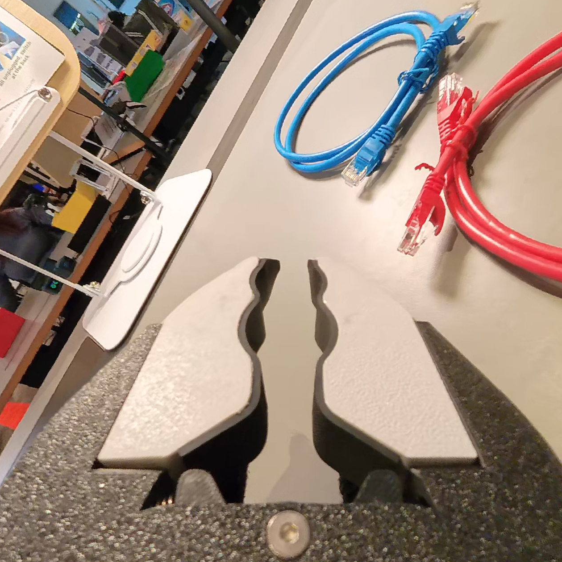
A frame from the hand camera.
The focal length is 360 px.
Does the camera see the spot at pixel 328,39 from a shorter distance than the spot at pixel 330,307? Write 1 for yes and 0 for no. 0
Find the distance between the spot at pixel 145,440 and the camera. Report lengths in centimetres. It's about 6.6 cm away.
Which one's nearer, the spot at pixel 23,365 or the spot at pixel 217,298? The spot at pixel 217,298 is closest.
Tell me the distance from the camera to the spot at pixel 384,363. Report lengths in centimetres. Estimated at 8.1 cm.
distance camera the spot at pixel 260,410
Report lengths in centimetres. Somewhere near 7.4 cm.
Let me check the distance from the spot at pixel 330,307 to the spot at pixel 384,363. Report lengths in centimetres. It comes to 2.3 cm.
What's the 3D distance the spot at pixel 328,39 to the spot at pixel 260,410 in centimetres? Close to 40.4 cm.
